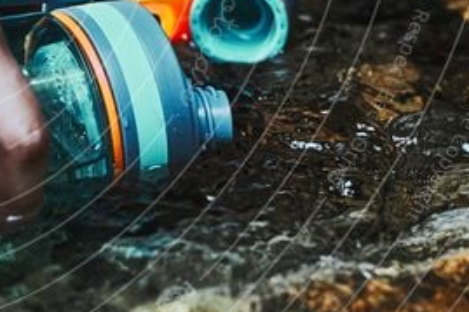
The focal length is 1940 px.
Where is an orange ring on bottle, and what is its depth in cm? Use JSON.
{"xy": [100, 84], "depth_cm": 63.4}
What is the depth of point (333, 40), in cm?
78.1
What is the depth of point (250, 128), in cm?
70.3
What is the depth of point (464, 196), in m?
0.663
